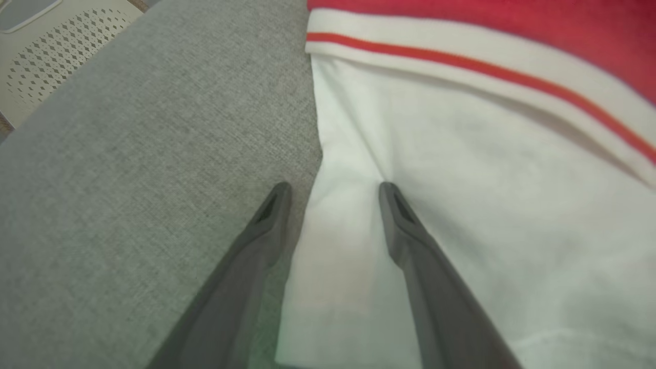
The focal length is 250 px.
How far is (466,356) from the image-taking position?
0.053m
